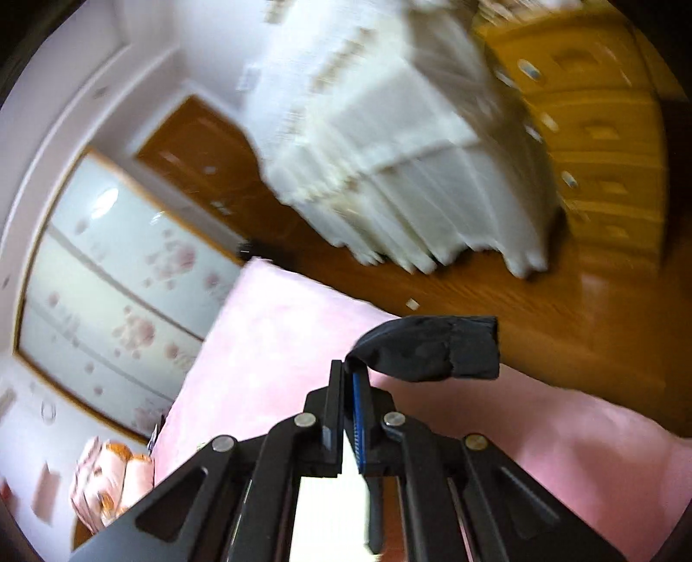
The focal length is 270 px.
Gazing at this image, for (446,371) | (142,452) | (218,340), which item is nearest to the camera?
(446,371)

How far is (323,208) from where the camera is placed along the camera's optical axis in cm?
132.2

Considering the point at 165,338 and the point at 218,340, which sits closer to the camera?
the point at 218,340

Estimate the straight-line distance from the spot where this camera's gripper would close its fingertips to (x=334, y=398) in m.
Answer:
0.038

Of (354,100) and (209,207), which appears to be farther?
(209,207)

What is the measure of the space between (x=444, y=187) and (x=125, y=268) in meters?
2.169

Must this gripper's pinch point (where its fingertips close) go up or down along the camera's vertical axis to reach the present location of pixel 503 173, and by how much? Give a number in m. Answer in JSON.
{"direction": "up", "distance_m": 0.349}

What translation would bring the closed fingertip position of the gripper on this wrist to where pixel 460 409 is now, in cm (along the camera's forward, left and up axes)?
(9.9, -11.2, -7.3)

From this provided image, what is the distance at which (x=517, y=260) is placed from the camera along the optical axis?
75.5 cm

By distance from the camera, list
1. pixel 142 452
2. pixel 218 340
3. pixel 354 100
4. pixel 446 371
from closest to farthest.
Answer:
pixel 446 371, pixel 354 100, pixel 218 340, pixel 142 452

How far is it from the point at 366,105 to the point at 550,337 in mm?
862

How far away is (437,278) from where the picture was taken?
1.128 m

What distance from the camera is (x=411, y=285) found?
1.234 meters

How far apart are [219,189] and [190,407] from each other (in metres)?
2.106

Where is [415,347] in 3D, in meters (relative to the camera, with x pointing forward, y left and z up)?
(0.118, -0.032, -0.023)

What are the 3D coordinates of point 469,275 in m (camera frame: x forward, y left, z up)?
(1.006, -0.504, 0.092)

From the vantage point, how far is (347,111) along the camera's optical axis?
639 mm

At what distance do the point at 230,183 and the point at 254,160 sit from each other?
34.2 cm

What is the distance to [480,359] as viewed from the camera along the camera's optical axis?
0.098 m

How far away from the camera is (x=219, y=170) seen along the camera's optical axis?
2.206 m

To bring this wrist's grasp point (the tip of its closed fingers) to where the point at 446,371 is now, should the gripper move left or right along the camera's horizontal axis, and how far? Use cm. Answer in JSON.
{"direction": "right", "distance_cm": 4.2}

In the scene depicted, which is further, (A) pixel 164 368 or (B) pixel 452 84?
(A) pixel 164 368

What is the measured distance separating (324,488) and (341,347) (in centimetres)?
21.6

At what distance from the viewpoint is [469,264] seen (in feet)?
3.364

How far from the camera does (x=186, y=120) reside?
186.5 centimetres

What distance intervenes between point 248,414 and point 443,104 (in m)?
0.813

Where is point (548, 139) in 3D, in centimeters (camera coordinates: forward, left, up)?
(40.0, -47.2, 36.8)
